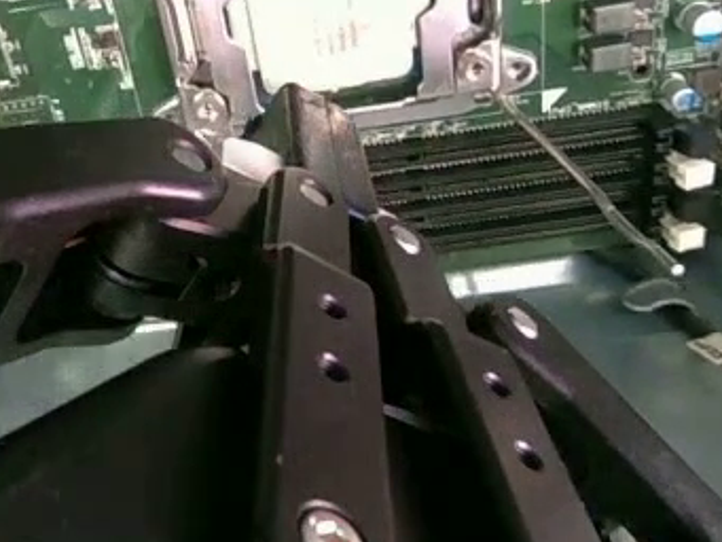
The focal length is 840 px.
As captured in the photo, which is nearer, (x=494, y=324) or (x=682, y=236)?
(x=494, y=324)

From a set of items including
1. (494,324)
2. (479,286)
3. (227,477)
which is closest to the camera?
(227,477)

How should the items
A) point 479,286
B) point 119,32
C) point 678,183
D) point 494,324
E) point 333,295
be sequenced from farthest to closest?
point 479,286 > point 678,183 > point 119,32 > point 494,324 > point 333,295

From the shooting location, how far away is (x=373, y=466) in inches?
3.05

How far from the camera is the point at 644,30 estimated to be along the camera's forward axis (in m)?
0.22

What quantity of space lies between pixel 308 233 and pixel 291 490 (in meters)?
0.05

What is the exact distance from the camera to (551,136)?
236 mm

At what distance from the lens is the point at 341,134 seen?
0.15m

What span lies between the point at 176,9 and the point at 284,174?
95 mm

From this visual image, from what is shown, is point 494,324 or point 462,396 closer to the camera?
point 462,396

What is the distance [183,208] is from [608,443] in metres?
0.06

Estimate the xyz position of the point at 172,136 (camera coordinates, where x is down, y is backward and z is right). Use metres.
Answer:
(-0.019, -0.113, -0.026)

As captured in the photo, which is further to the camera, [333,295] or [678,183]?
[678,183]

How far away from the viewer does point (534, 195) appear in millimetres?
247

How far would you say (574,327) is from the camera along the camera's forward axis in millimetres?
248

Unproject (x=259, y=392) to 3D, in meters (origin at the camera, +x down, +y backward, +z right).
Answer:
(0.012, -0.081, -0.010)

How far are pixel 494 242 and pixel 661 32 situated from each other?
0.07 m

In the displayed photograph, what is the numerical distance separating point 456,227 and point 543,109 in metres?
0.04

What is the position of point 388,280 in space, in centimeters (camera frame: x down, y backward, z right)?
(0.1, -11.8, 0.4)

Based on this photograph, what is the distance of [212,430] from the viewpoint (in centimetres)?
8.1

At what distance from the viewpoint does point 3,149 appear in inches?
3.60

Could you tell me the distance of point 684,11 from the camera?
218 millimetres
